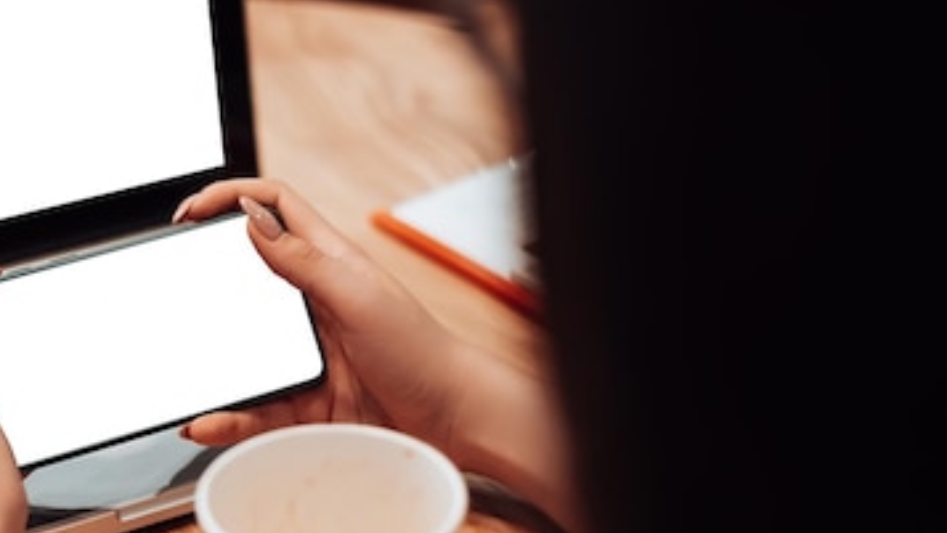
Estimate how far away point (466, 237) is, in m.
1.08
